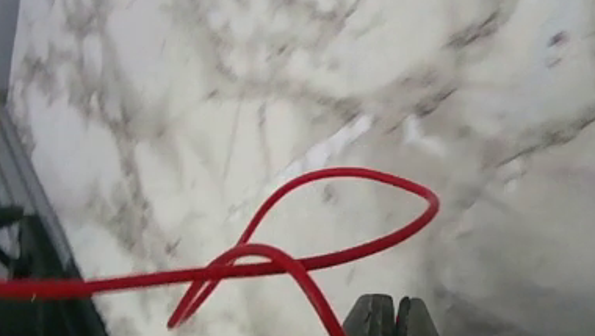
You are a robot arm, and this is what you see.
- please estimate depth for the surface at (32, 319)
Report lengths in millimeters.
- 408 mm
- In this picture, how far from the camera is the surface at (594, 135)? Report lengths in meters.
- 0.121 m
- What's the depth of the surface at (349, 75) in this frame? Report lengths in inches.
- 7.5 in
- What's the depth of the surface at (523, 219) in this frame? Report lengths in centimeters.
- 13.3 cm
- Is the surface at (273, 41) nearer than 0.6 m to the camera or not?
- Yes
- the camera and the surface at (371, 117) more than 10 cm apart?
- Yes
